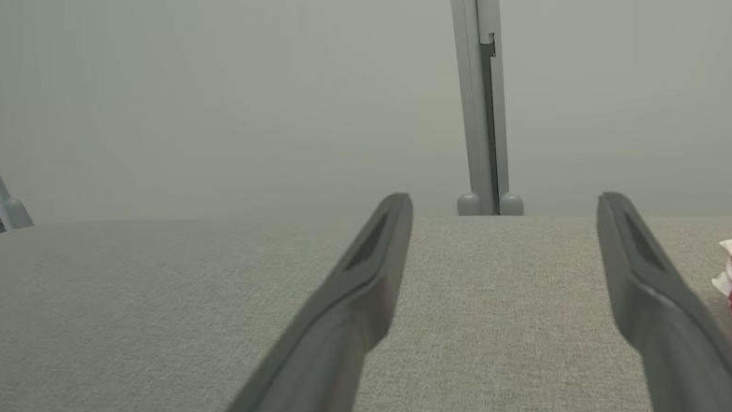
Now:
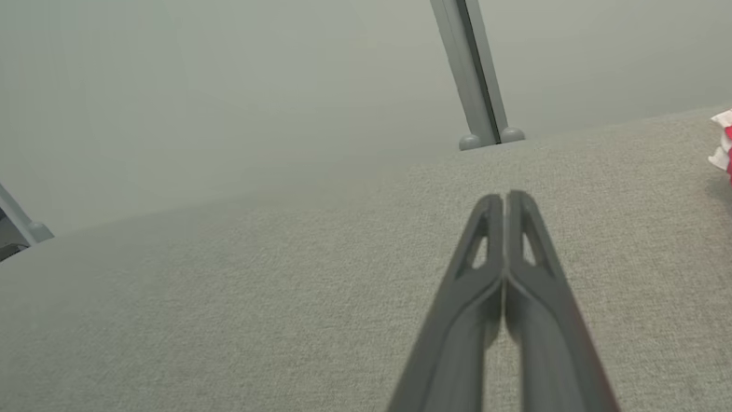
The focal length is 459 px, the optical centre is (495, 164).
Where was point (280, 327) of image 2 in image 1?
hidden
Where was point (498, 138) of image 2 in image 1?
[497, 201]
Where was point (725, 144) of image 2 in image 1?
[731, 271]
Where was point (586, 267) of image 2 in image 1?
[582, 373]
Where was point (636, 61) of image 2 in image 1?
[642, 152]
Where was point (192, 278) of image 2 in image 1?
[178, 305]
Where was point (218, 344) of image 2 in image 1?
[198, 387]
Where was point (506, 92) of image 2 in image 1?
[513, 159]
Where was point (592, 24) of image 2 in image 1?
[606, 111]
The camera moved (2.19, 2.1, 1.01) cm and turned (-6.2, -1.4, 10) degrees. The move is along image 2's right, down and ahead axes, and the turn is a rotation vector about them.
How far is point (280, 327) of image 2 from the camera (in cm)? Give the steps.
Same point in image 1: hidden, so can't triangulate
Estimated depth ~ 27.1 cm
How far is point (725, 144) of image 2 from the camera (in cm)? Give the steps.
Same point in image 1: (731, 271)
Lens distortion: small
With the camera's turn undone = (731, 271) rotated by (6.2, 1.4, -10) degrees = (753, 178)
Parallax in y = 178 - 144 = 34 px
Pixels from centre = 178 - 164 = 14 px
Depth = (focal length * move down - pixels from centre * move ahead) / parallax = (459 * 2.1 - 14 * 1.01) / 34 = (963.9 - 14.14) / 34 = 949.76 / 34 = 27.9 cm
